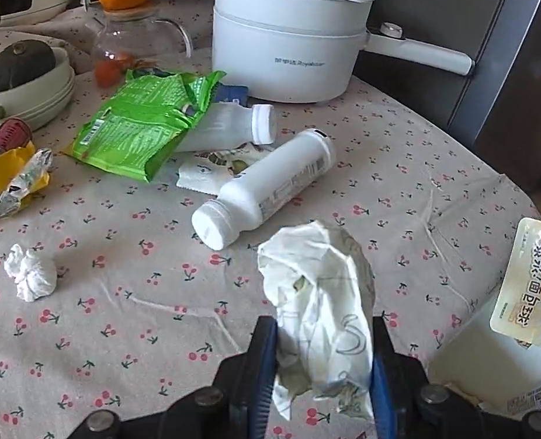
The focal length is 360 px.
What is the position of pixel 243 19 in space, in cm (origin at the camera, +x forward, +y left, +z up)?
(40.1, 4.1, 25.0)

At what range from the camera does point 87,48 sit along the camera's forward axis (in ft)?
1.707

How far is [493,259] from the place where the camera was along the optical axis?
1.071ft

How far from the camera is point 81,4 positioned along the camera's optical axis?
53.8 cm

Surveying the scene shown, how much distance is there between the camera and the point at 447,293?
0.964 feet

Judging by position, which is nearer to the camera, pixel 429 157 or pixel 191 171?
pixel 191 171

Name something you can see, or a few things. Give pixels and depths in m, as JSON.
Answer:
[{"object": "counter", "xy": [452, 174], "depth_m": 0.428}]

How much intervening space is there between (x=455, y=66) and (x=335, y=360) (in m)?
0.586

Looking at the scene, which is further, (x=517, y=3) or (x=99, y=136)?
(x=517, y=3)

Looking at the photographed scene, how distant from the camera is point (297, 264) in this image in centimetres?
11.7

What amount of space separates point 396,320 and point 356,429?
0.319 ft

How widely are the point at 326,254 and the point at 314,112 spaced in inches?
15.97

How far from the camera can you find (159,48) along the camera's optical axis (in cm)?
46.8

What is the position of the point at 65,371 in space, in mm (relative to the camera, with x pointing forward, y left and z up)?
(209, 150, -104)

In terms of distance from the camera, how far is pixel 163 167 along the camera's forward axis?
377 mm

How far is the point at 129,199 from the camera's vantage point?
33.7 centimetres

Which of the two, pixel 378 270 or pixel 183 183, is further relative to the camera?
pixel 183 183

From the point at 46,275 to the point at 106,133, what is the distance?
17.1 cm
